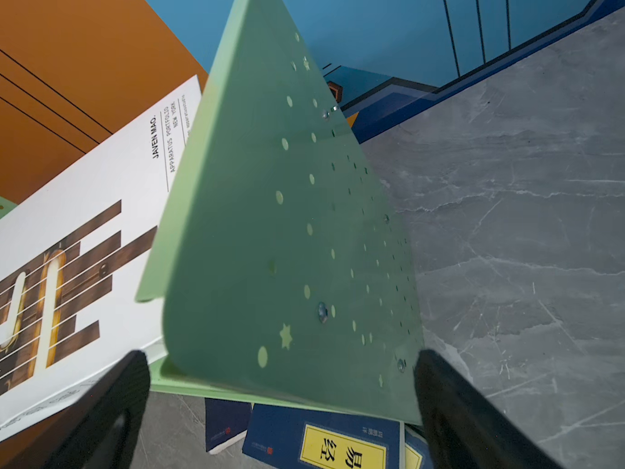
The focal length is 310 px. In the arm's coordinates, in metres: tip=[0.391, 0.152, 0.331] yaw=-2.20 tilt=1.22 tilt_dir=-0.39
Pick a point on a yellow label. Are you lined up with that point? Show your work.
Yellow label: pixel (334, 452)
Going straight down, the gripper lands at: (455, 426)
Error right in the image ≈ -0.116 m
Error up in the image ≈ -0.018 m
Image right, in the arm's axes = (cos(yaw), sin(yaw)) = (cos(-2.20), sin(-2.20)) = (-0.589, -0.808)
Image up, in the arm's axes = (-sin(yaw), cos(yaw)) = (0.808, -0.589)
Move = error right × image right + error up × image up = -0.116 × (-0.589, -0.808) + (-0.018) × (0.808, -0.589) = (0.054, 0.104) m
Target = tip + move = (0.391, 0.152) + (0.054, 0.104) = (0.445, 0.256) m
Distance to move = √(0.054² + 0.104²) = 0.117 m
Lined up (within 0.02 m)? 0.117 ≥ 0.02, so no
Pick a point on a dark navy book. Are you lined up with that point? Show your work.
Dark navy book: pixel (294, 439)
Going straight down, the gripper lands at: (455, 426)
Error right in the image ≈ -0.163 m
Error up in the image ≈ -0.006 m
Image right, in the arm's axes = (cos(yaw), sin(yaw)) = (cos(-2.20), sin(-2.20)) = (-0.589, -0.808)
Image up, in the arm's axes = (-sin(yaw), cos(yaw)) = (0.808, -0.589)
Move = error right × image right + error up × image up = -0.163 × (-0.589, -0.808) + (-0.006) × (0.808, -0.589) = (0.091, 0.135) m
Target = tip + move = (0.391, 0.152) + (0.091, 0.135) = (0.482, 0.287) m
Distance to move = √(0.091² + 0.135²) = 0.163 m
Lined up (within 0.02 m)? 0.163 ≥ 0.02, so no
